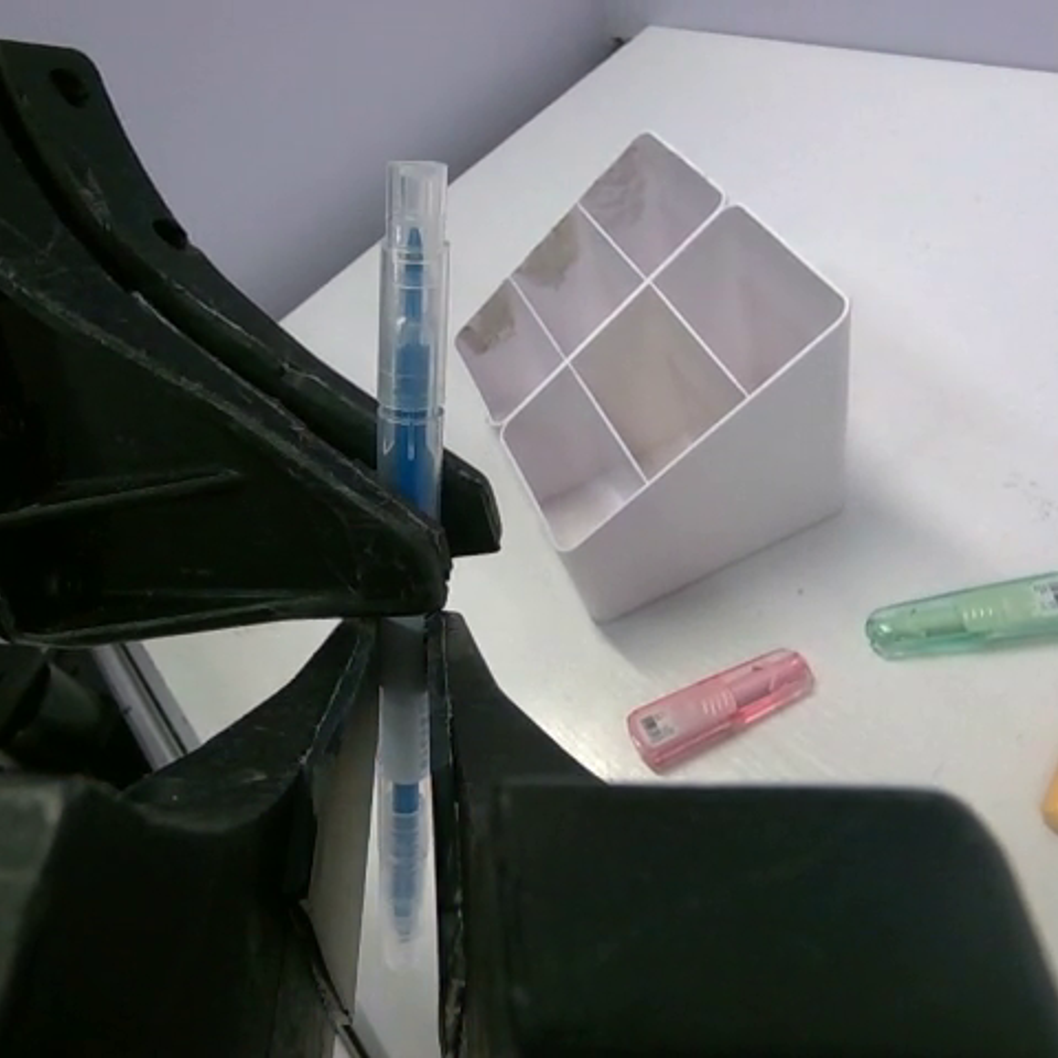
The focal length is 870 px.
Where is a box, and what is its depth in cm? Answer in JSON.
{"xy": [655, 362], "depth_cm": 44.6}
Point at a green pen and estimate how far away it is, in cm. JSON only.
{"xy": [1048, 605], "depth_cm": 35.7}
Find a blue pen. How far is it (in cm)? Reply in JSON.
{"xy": [415, 243], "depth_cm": 11.6}
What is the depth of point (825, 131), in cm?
61.9
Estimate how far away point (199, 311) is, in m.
0.148
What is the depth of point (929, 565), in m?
0.399
